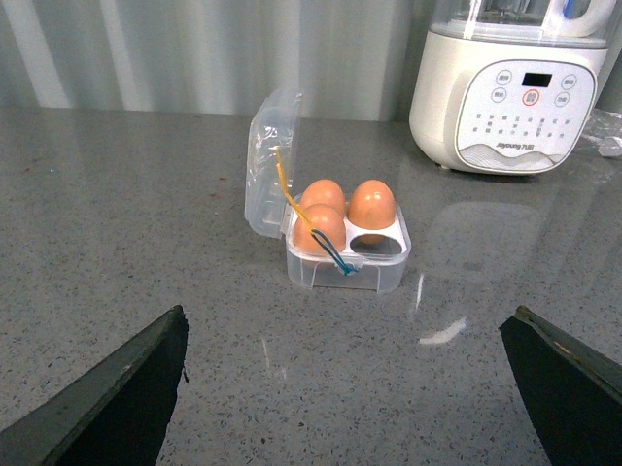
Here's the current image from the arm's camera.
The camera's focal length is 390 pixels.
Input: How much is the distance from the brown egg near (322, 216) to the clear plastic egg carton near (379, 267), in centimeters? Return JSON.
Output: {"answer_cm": 5.8}
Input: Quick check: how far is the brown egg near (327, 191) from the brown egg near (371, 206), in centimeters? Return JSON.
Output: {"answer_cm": 4.0}
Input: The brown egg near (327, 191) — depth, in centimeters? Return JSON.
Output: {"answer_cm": 33.0}
